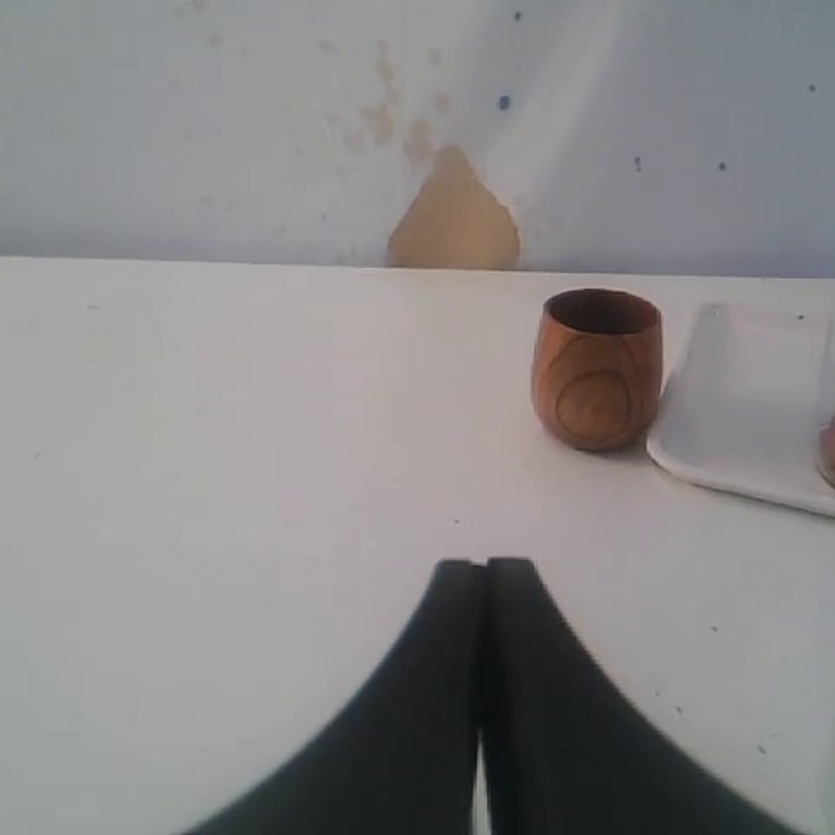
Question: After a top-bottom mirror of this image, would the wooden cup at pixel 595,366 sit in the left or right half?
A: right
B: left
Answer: A

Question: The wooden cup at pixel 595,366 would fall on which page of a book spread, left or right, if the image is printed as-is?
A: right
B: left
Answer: A

